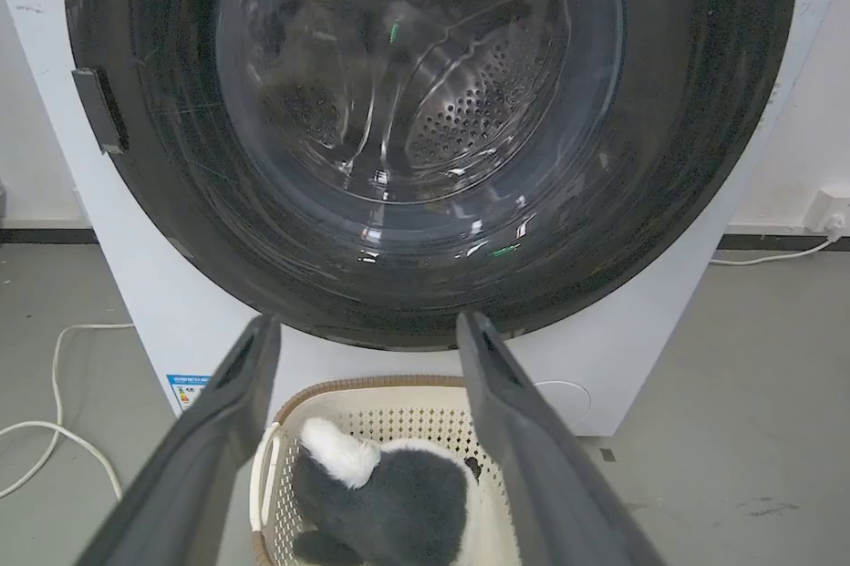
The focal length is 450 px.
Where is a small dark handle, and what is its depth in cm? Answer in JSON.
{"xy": [98, 107], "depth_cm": 31.4}
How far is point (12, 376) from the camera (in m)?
0.752
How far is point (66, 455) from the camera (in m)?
0.628
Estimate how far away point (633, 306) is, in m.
0.462
